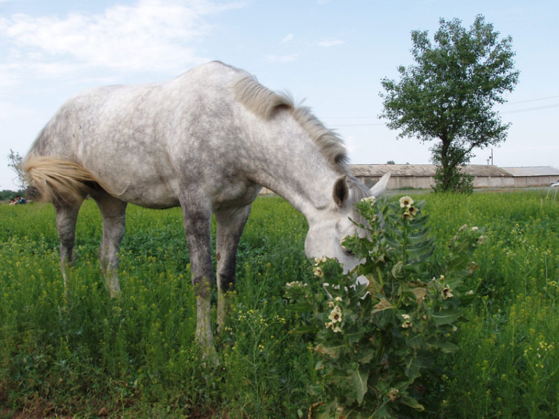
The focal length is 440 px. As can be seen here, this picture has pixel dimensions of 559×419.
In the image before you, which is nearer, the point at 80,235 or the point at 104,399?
the point at 104,399

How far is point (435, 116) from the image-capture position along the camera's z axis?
28.1 meters

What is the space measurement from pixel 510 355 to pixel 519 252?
9.16 ft

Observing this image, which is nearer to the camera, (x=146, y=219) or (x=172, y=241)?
(x=172, y=241)

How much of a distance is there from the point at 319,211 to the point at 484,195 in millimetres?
13272

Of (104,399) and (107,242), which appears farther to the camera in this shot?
(107,242)

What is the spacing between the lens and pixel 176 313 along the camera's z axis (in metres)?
3.65

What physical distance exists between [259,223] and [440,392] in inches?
256

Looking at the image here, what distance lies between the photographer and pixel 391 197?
3348 mm

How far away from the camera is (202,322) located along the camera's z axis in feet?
11.9

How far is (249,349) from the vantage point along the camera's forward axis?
3232 mm

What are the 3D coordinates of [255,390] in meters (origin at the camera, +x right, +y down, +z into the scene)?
(-0.16, 1.18, 2.86)

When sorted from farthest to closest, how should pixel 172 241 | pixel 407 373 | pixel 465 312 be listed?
pixel 172 241 > pixel 465 312 > pixel 407 373

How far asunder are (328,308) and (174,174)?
88.5 inches

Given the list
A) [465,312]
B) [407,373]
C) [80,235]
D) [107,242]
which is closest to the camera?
[407,373]

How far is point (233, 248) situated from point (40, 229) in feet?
22.0

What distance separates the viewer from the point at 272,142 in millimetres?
3412

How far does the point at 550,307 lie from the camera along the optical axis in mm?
3869

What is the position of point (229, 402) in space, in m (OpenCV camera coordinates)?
(-0.34, 1.31, 2.96)

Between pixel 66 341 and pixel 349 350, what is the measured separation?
255cm

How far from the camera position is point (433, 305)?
69.5 inches

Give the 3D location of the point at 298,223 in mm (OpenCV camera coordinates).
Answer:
(356, 253, 8117)

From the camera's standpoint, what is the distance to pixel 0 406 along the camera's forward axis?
3.08 m
